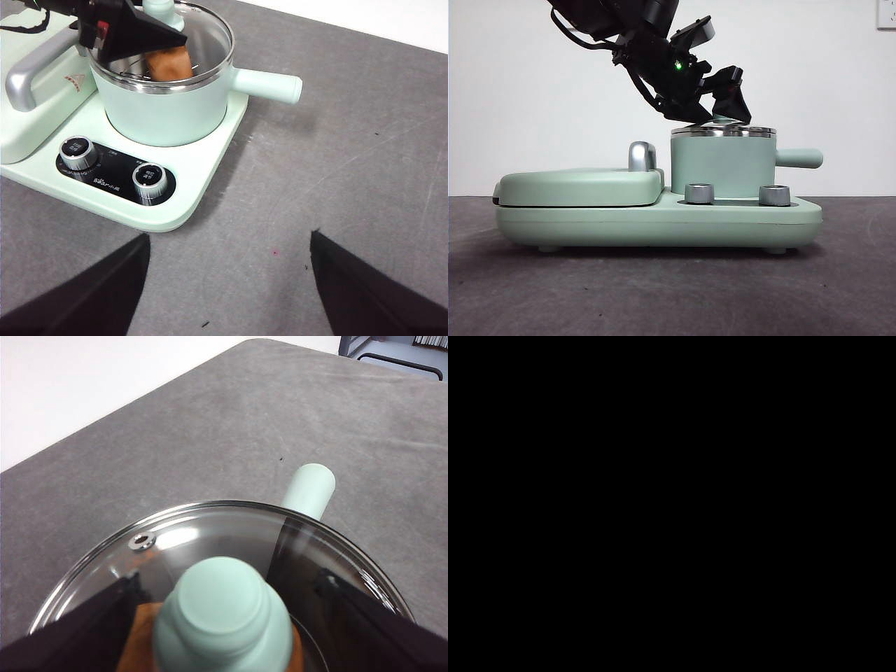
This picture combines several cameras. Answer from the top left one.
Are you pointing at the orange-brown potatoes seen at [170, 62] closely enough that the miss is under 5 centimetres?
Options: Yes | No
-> No
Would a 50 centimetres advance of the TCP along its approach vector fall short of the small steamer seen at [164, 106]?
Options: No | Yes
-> No
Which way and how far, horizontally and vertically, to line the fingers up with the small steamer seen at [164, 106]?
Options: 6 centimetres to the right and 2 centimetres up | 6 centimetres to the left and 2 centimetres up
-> 6 centimetres to the left and 2 centimetres up
